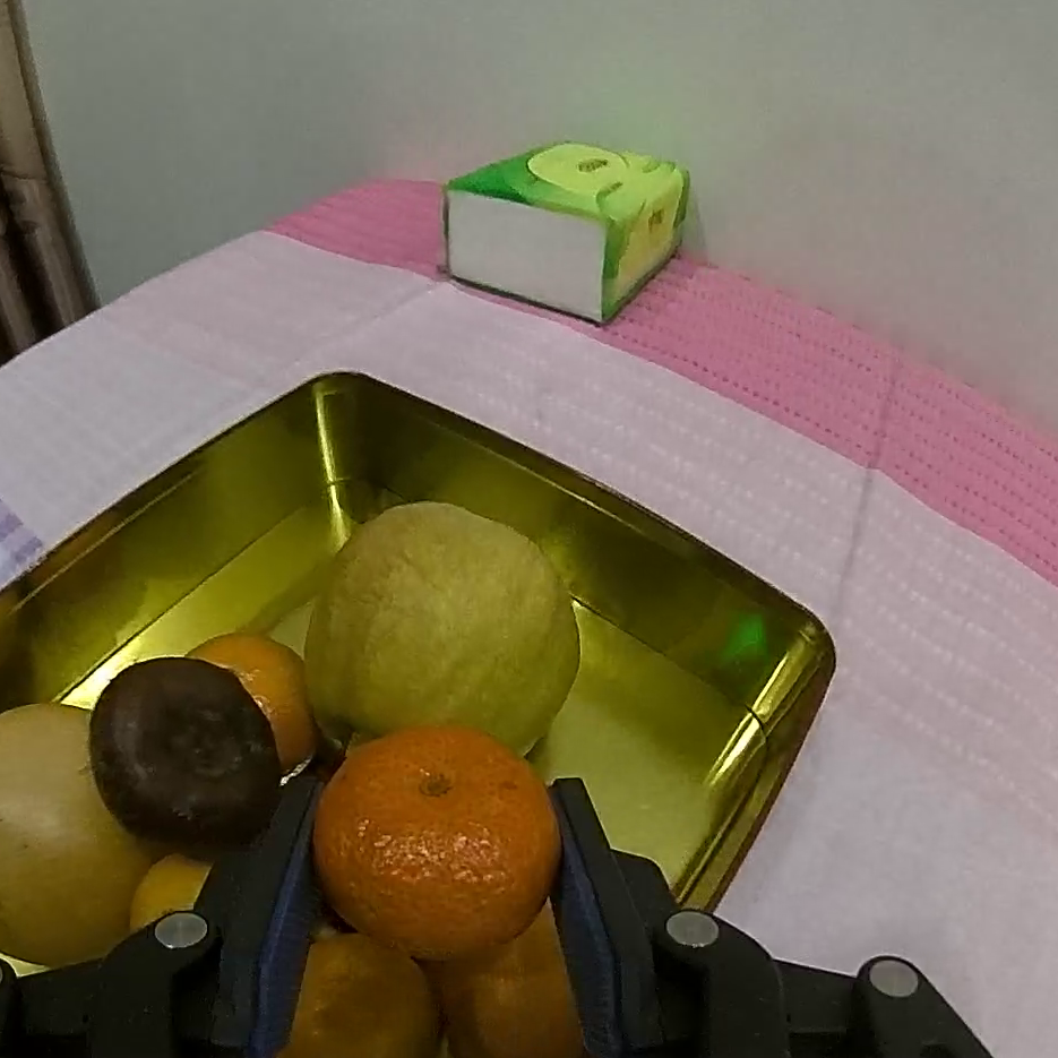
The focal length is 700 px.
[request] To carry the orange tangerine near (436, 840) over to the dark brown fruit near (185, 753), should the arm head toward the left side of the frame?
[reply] yes
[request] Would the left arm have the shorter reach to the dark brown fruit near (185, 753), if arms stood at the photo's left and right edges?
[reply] yes
